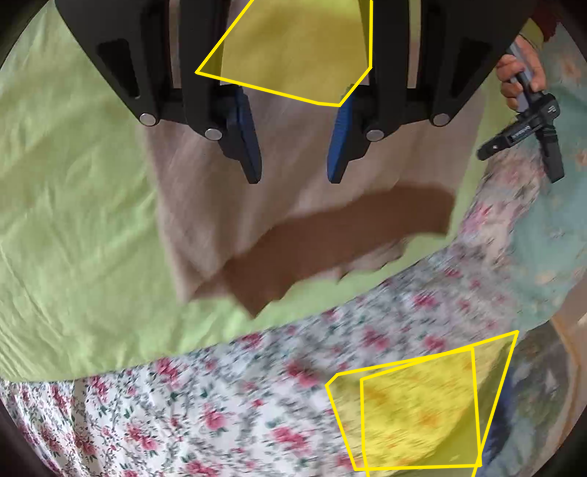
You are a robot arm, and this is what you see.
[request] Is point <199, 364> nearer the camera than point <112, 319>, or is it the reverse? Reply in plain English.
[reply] Going with point <112, 319>.
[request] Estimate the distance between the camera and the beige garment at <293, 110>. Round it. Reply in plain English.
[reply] Roughly 0.15 m.
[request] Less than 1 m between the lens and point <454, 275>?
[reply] yes
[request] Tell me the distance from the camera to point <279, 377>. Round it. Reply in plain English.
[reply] Depth: 0.27 m.
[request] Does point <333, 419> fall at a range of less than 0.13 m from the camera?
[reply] no
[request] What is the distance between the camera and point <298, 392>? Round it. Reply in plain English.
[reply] 0.26 m or so.
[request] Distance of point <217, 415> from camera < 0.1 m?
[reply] no
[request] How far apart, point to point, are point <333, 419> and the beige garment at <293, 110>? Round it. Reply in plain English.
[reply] About 0.36 m apart.
